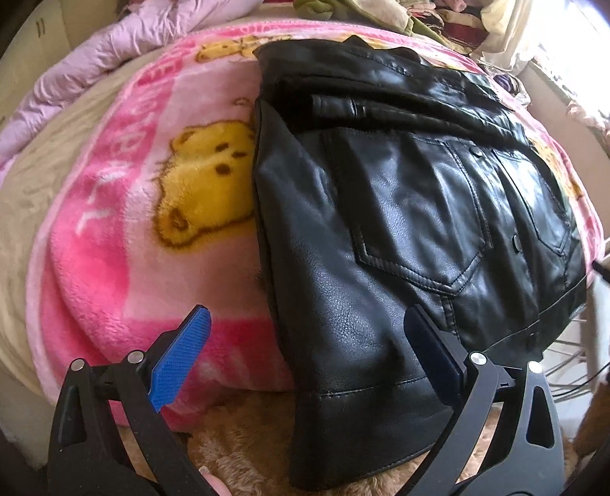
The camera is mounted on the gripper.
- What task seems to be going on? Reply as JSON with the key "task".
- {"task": "handling or folding a garment"}
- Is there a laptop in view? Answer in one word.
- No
- How far away from the viewer does the spot at x=412, y=144 sit? Tell me briefly.
- The spot at x=412, y=144 sits 0.189 m from the camera.
- How far into the scene is the black leather jacket at x=402, y=213, counting from the camera? Answer in a sentence.
- The range from the camera to the black leather jacket at x=402, y=213 is 0.156 m.
- what's the real distance the spot at x=412, y=144 to the spot at x=387, y=350
Answer in a sentence.
- Measured point to point, the spot at x=412, y=144 and the spot at x=387, y=350 are 0.179 m apart.
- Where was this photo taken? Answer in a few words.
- On a bed in a bedroom
- The pink cartoon blanket at x=113, y=243 is how far from the black leather jacket at x=402, y=213? Answer in a sentence.
- Measured in 3D, the distance from the black leather jacket at x=402, y=213 to the pink cartoon blanket at x=113, y=243 is 0.217 m.
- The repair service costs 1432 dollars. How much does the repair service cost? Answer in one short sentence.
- The repair service costs 1432 dollars.
